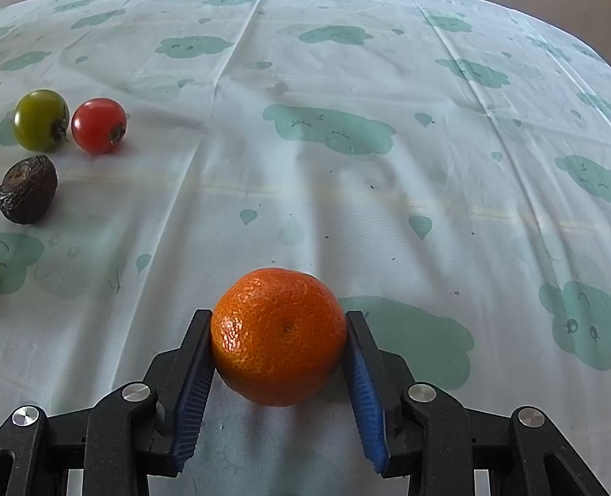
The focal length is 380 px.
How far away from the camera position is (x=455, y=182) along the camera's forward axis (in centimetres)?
18.2

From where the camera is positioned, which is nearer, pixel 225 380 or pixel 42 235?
pixel 225 380

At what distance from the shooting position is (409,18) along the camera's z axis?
330mm

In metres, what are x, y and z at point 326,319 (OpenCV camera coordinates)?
(0.006, 0.020, 0.102)

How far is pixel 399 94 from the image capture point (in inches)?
8.98

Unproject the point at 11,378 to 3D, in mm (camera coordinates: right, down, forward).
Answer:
(-110, 53, 105)

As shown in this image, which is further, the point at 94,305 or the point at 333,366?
the point at 94,305

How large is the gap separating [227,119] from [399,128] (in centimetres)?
9.8

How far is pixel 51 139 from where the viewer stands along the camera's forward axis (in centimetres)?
17.1

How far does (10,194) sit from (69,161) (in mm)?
47

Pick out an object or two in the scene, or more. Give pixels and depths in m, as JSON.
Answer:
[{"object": "small red tomato", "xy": [98, 125], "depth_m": 0.165}, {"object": "dark brown fruit", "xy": [27, 189], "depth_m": 0.136}, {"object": "orange mandarin", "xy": [278, 335], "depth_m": 0.096}]

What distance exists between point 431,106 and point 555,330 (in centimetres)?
15.7

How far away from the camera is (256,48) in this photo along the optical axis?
0.259 meters

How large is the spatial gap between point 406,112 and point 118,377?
0.207m

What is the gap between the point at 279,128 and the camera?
0.196 m

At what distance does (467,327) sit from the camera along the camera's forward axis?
134 millimetres

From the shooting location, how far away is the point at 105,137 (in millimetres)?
168

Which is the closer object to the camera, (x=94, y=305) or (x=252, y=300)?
(x=252, y=300)
